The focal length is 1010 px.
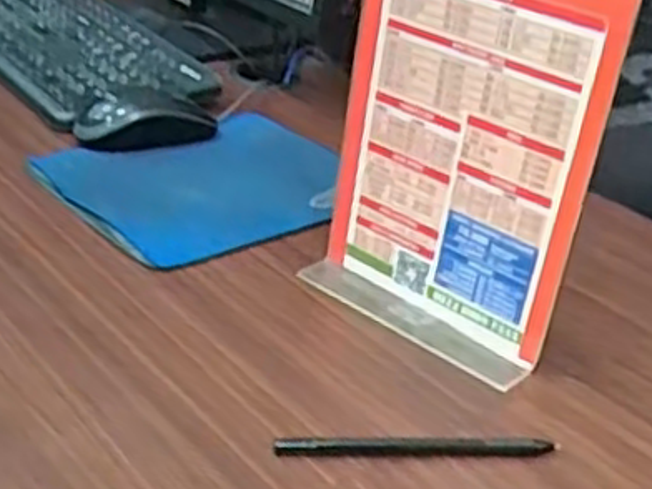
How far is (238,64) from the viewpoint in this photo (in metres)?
0.936

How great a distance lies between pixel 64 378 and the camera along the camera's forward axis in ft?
1.656

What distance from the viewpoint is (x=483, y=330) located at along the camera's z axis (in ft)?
1.939

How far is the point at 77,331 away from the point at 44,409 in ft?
0.252

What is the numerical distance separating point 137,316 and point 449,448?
194 mm

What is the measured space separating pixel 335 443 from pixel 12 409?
0.511 ft

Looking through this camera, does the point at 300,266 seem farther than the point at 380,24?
Yes

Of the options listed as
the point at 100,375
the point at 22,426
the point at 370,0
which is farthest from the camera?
the point at 370,0

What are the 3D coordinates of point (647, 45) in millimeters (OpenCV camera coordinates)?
(234, -144, 765)

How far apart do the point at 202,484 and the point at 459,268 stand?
20.8cm

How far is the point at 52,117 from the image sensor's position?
2.586ft

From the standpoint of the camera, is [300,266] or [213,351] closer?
[213,351]

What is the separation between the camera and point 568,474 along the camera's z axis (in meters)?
0.489

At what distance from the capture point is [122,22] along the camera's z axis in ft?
3.127

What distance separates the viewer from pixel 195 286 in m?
0.601

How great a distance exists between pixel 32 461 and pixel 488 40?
0.304 meters

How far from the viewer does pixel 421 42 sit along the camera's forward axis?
21.81 inches

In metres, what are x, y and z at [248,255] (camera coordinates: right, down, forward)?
(-0.050, 0.007, 0.646)

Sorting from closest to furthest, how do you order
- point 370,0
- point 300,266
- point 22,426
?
point 22,426
point 370,0
point 300,266

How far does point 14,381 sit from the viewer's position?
497 millimetres

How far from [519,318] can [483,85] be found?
0.127 meters

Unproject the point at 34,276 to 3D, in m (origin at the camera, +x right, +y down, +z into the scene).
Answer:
(-0.174, 0.019, 0.591)

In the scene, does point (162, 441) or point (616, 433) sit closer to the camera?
point (162, 441)
